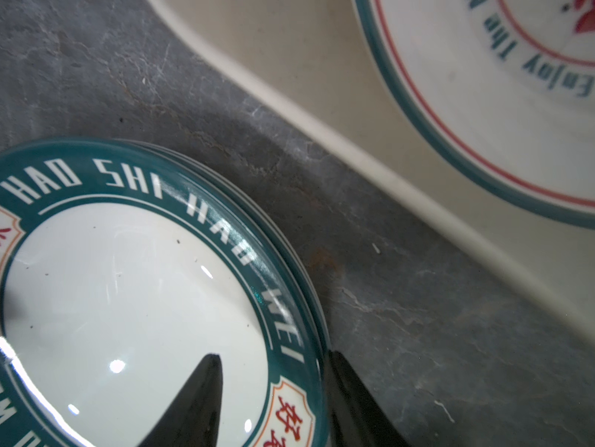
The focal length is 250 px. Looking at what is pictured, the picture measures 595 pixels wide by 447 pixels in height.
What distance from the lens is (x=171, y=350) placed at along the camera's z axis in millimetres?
125

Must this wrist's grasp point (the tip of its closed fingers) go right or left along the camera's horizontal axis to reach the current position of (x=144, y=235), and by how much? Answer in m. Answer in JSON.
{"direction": "left", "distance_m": 0.059}

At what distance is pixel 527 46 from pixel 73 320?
0.760 feet

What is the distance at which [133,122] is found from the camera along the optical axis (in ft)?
0.39

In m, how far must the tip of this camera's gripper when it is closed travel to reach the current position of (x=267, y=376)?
0.03

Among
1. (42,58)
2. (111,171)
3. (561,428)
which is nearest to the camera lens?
(111,171)

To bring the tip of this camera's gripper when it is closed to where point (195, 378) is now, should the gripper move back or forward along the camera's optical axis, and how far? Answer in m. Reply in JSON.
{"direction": "back", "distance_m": 0.019}

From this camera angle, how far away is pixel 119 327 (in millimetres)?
124

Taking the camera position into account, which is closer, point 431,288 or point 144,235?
point 144,235

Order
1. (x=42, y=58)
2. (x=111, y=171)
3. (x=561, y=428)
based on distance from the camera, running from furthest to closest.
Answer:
(x=561, y=428) → (x=42, y=58) → (x=111, y=171)

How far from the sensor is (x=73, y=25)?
11.1 centimetres

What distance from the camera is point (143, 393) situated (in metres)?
0.13

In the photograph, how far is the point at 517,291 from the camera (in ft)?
0.41

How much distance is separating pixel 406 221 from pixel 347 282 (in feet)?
0.13

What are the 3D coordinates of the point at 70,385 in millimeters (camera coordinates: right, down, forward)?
(-131, 87, 130)

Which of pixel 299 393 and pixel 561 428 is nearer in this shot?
pixel 299 393

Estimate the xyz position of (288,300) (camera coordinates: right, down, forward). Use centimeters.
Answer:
(-0.4, 2.7, 9.4)

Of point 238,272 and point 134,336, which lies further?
point 134,336

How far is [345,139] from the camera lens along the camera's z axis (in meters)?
0.11

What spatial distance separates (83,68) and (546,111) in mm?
204

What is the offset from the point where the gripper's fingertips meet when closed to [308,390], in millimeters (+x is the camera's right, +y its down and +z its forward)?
(15, 14, 10)

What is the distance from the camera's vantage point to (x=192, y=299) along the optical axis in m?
0.12

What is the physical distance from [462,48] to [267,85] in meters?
0.08

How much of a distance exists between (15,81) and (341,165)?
0.18 meters

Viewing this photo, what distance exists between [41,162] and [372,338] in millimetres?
169

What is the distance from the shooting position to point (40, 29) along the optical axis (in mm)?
111

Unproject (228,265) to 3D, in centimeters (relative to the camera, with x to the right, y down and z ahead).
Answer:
(-2.9, 1.6, 10.2)
